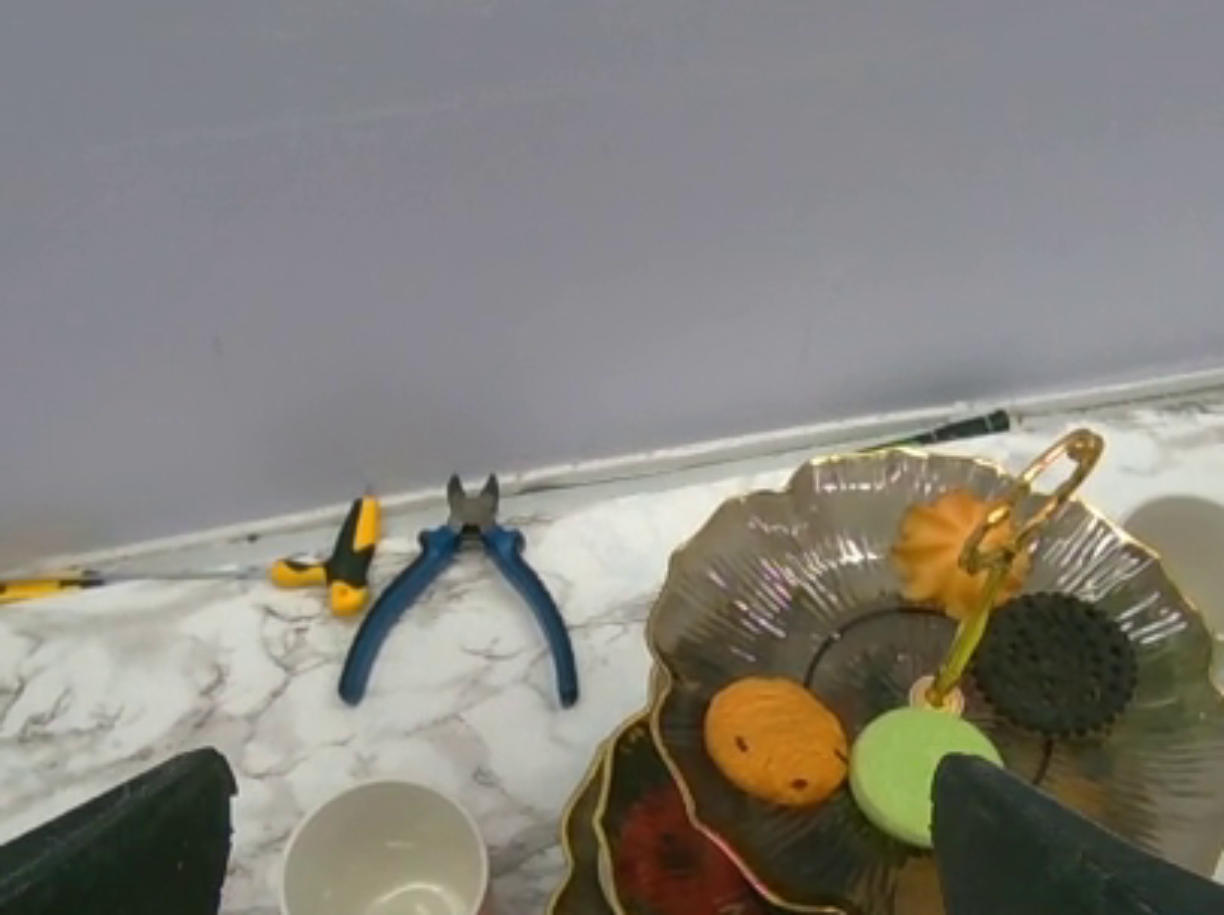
please estimate depth for the round yellow cookie at (775, 738)
A) 229 mm
B) 335 mm
B
What would you say the width of the round yellow cookie at (775, 738) is?
A) 42 mm
B) 27 mm
A
